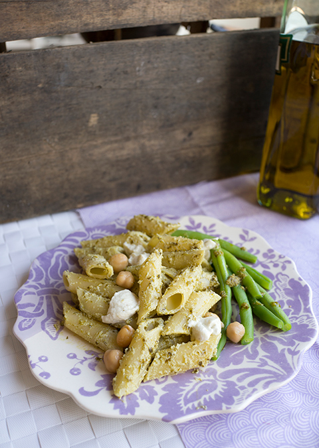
What depth would a depth sensor at the camera report for the green bean near column 224, row 297 in mm? Digits only. 423
For this image, determine the depth of the white ricotta cheese near column 121, row 306. [mm] Digits only. 390
Find how much deeper point column 94, row 231 is than the pasta tube near column 137, row 357 in this image. [mm] Digits only. 130
Say whether point column 13, row 355 is located less than 900 mm from the camera that shot this. Reply YES or NO. YES
What is the distance between the camera and point column 15, row 94 in mm? Digits only. 475
How much distance separates the camera from point column 55, row 348 in mm? Digits only. 389
How far would I have to move to get from the pasta tube near column 137, row 357 to the white ricotta cheese near column 121, row 306 in a straight line in mm? Digits only. 36
